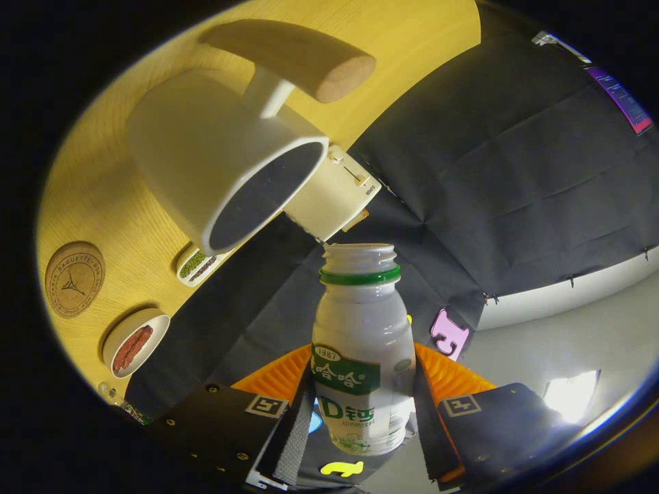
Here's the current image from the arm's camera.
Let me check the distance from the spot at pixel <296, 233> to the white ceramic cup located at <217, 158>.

~85.2 cm

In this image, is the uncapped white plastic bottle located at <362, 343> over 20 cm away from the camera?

No

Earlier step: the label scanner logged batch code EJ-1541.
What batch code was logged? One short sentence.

The logged batch code was EJ-1541.

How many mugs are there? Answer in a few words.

One mug

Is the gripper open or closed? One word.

Closed

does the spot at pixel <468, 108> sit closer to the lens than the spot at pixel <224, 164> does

No

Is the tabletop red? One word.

No

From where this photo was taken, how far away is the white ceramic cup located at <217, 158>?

~8.0 cm

